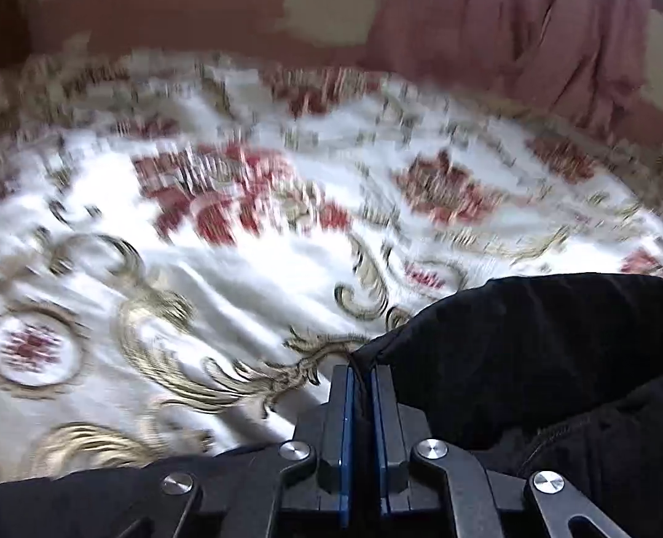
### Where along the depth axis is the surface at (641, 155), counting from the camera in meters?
~0.740 m

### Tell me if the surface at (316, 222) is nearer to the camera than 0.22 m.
no

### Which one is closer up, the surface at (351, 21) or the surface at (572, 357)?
the surface at (572, 357)

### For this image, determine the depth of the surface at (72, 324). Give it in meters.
~0.178 m

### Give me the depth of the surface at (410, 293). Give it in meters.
~0.290 m

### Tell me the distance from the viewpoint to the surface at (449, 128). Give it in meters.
~0.546 m

